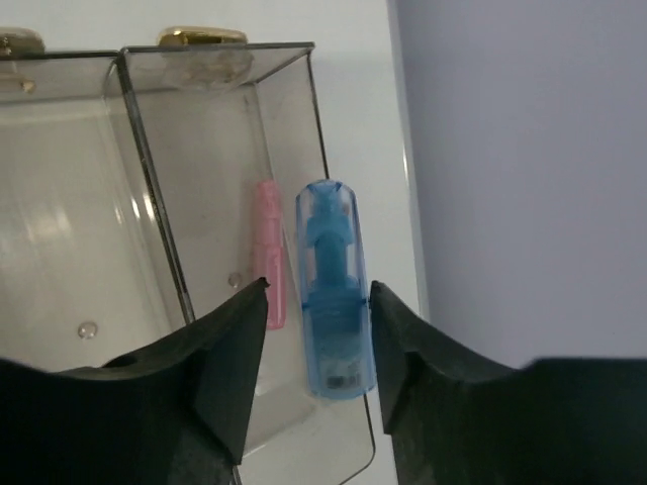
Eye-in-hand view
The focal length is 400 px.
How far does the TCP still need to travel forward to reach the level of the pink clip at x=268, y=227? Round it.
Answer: 0.08 m along the approach axis.
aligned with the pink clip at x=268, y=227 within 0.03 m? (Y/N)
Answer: N
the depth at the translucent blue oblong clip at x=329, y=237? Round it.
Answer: I'd estimate 0.14 m.
